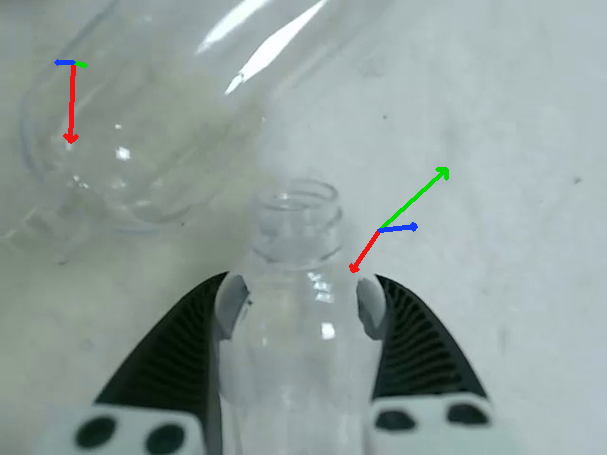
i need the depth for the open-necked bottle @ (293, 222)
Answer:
12.6 centimeters
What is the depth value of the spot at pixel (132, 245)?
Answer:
12.7 centimeters
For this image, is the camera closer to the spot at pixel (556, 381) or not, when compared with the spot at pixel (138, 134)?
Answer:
no
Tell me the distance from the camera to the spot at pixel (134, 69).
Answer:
11.5 centimeters
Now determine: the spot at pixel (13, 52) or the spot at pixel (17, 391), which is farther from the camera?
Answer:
the spot at pixel (17, 391)
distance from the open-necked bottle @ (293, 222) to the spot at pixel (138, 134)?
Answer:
4.9 centimeters
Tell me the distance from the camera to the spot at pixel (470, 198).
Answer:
13.2 centimeters
